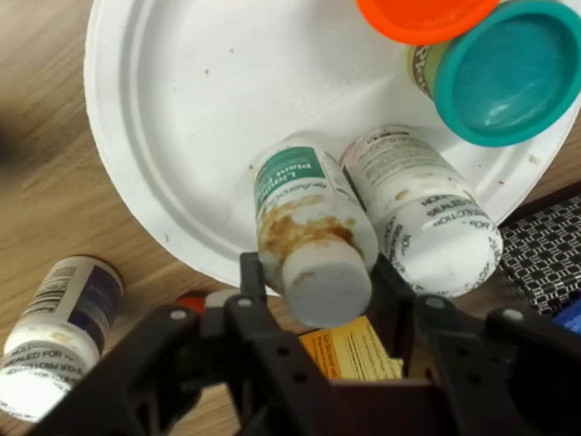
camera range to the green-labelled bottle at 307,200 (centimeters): 15.8
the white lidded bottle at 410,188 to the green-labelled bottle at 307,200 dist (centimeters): 4.1
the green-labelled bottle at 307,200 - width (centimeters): 4.1
